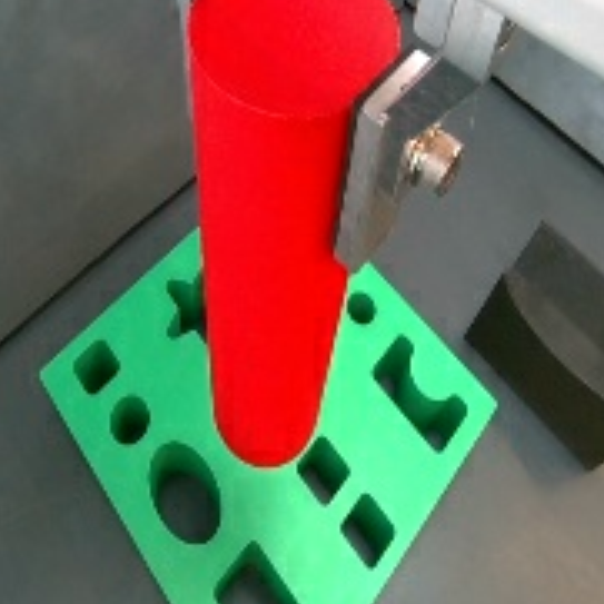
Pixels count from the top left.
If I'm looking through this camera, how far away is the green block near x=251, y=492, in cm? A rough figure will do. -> 33 centimetres
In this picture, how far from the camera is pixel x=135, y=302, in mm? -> 376 millimetres
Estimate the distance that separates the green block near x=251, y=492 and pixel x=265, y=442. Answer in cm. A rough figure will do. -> 13 centimetres
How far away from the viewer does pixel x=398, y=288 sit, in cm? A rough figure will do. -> 47 centimetres
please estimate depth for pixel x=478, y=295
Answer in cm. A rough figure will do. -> 48 centimetres
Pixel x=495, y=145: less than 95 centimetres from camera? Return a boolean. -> true
